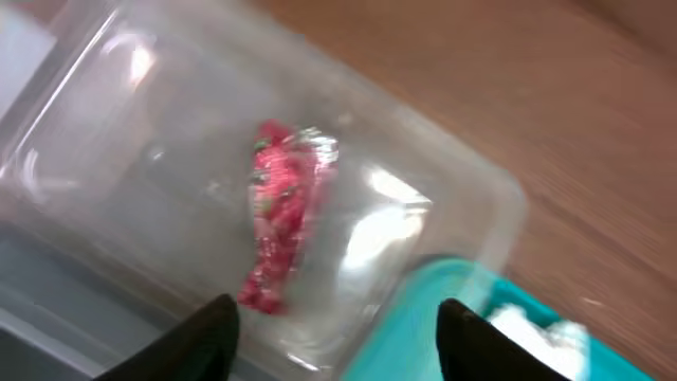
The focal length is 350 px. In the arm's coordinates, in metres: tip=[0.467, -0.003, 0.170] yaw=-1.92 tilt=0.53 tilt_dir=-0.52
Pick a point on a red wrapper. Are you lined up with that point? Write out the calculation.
Red wrapper: at (294, 153)
Spot straight below the gripper: (316, 248)
Gap right in the image ≈ -0.017 m
Gap up in the image ≈ 0.070 m
Image right, in the arm's axes = (cos(yaw), sin(yaw)) = (cos(-1.92), sin(-1.92)) = (-0.342, -0.940)
Image up, in the arm's axes = (-sin(yaw), cos(yaw)) = (0.940, -0.342)
Move = gap right × image right + gap up × image up = -0.017 × (-0.342, -0.940) + 0.070 × (0.940, -0.342) = (0.072, -0.008) m
New position = tip + move = (0.467, -0.003) + (0.072, -0.008) = (0.539, -0.011) m
Length of the move = √(0.072² + (-0.008)²) = 0.072 m
Lined up (within 0.02 m)? 0.072 ≥ 0.02, so no
